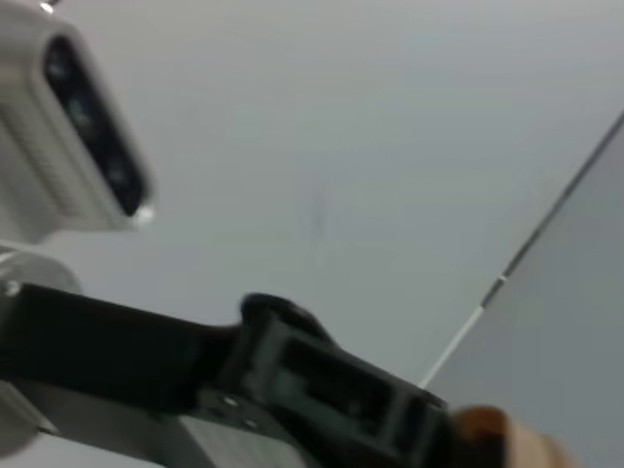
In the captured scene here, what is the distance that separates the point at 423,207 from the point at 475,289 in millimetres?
82

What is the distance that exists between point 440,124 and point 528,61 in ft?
0.313

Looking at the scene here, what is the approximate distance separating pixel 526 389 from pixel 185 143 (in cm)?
29.5

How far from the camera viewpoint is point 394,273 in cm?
79.5

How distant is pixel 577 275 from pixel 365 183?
17.5 cm

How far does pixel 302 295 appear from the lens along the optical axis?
76.7cm

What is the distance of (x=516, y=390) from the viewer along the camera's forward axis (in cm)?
72.4

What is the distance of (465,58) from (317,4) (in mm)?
128

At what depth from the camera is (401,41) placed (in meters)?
0.785

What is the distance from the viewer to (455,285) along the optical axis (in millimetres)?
816

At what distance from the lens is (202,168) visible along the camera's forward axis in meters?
0.730

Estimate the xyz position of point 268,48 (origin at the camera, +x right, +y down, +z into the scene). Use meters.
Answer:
(-0.030, -0.131, 0.745)

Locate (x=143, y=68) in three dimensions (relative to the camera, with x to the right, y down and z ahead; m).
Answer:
(-0.111, -0.109, 0.711)

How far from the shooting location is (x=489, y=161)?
0.819 meters

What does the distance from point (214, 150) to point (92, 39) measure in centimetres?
10.5

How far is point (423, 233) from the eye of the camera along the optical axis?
802 mm

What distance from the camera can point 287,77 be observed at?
75.1 centimetres

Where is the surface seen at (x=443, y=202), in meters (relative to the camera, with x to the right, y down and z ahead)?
(0.103, -0.025, 0.807)
